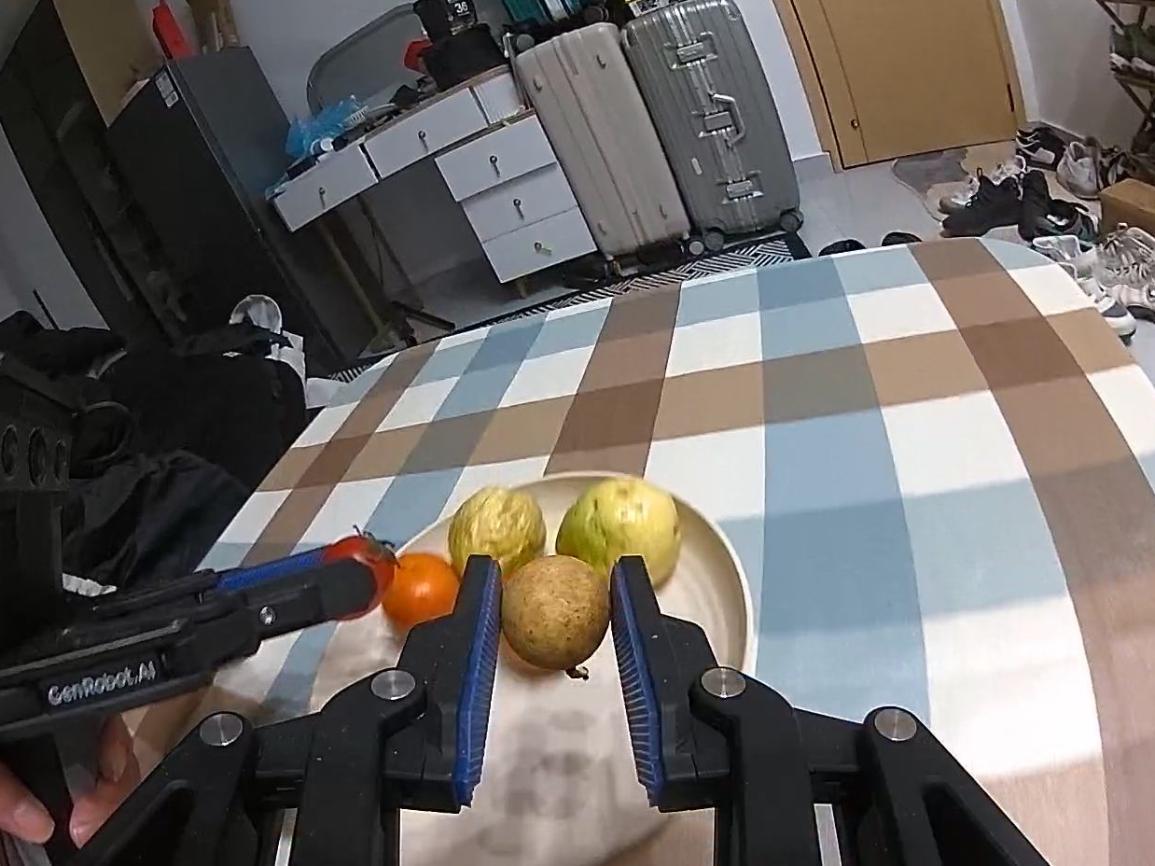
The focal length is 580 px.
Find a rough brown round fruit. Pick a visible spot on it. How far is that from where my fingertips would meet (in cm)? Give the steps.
Where the fingertips would meet: at (557, 596), depth ≈ 12.9 cm
Rough brown round fruit: at (557, 610), depth ≈ 11.6 cm
Forward = object depth - fingertip depth = 11.6 - 12.9 = -1.3 cm
Right of the fingertips ≈ 0.0 cm
Down from the fingertips ≈ -0.1 cm
Distance = sqrt(forward^2 + right^2 + down^2) = sqrt((-1.3)^2 + 0.0^2 + (-0.1)^2) = 1.3 cm
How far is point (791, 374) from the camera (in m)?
0.317
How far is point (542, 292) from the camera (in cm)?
188.0
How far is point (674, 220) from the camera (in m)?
1.589
